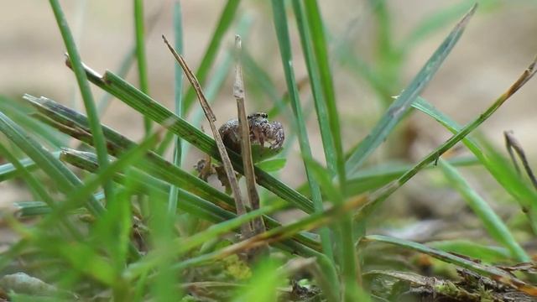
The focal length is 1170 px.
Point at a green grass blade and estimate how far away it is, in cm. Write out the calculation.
Position in the image: (146, 165)
Endpoints: (25, 97), (317, 246)
Span in the image = √((317 - 25)² + (246 - 97)²) = 328 px
Real span ≈ 3.0 cm
Depth = focal length × real span / span in the image = 1170 × 3.0 / 328 = 10.7 cm
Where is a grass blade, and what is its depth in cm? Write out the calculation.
Position in the image: (190, 132)
Endpoints: (88, 69), (311, 210)
Span in the image = √((311 - 88)² + (210 - 69)²) = 264 px
Real span ≈ 2.4 cm
Depth = focal length × real span / span in the image = 1170 × 2.4 / 264 = 10.6 cm
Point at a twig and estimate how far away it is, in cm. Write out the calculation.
Position in the image: (217, 138)
Endpoints: (164, 36), (251, 234)
Span in the image = √((251 - 164)² + (234 - 36)²) = 216 px
Real span ≈ 2.0 cm
Depth = focal length × real span / span in the image = 1170 × 2.0 / 216 = 10.8 cm
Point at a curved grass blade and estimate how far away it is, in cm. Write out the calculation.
Position in the image: (406, 98)
Endpoints: (347, 174), (475, 6)
Span in the image = √((475 - 347)² + (174 - 6)²) = 211 px
Real span ≈ 1.9 cm
Depth = focal length × real span / span in the image = 1170 × 1.9 / 211 = 10.5 cm
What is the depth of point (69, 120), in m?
0.107
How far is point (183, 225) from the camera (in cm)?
12.8
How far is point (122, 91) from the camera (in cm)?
10.6
